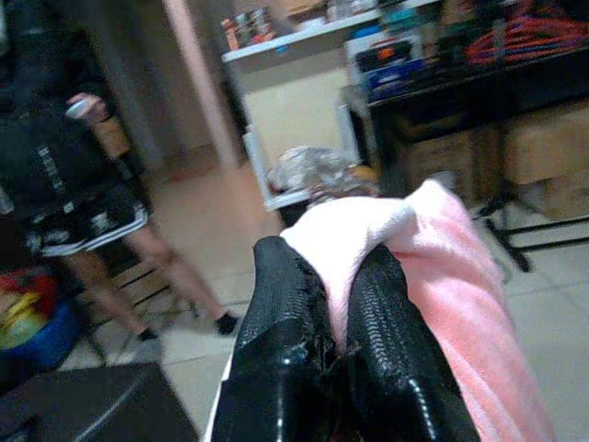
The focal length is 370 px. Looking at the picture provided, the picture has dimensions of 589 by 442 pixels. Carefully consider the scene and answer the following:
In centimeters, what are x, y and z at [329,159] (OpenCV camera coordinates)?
(14.2, -25.0, 158.8)

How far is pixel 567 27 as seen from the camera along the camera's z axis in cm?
102.9

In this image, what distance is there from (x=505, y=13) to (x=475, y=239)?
4.206 feet

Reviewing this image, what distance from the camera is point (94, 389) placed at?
931 millimetres

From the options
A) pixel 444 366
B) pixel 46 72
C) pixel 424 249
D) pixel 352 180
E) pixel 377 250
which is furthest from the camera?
pixel 352 180

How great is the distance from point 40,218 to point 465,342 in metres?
1.303

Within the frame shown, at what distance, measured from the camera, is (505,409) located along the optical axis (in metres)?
0.104

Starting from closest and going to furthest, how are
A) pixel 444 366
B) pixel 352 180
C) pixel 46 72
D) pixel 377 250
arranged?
pixel 444 366
pixel 377 250
pixel 46 72
pixel 352 180

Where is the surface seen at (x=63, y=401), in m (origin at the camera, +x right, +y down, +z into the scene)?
(-0.572, 0.452, 0.923)

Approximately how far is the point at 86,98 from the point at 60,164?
0.681 feet

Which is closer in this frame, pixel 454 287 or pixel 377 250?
pixel 377 250

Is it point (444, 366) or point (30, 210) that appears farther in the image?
point (30, 210)

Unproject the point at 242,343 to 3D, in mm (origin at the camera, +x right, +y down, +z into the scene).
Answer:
(-9, 22, 65)

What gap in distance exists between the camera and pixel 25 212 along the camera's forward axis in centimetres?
111.4

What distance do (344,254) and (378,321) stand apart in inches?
0.67

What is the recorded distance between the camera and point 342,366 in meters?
0.062

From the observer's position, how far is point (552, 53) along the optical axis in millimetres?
1088

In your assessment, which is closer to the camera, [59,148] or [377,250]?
[377,250]

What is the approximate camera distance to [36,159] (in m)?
1.063

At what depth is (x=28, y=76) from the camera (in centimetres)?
101.9

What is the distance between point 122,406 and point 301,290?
100.4 cm

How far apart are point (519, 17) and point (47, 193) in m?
1.489

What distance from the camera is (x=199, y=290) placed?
136.8cm
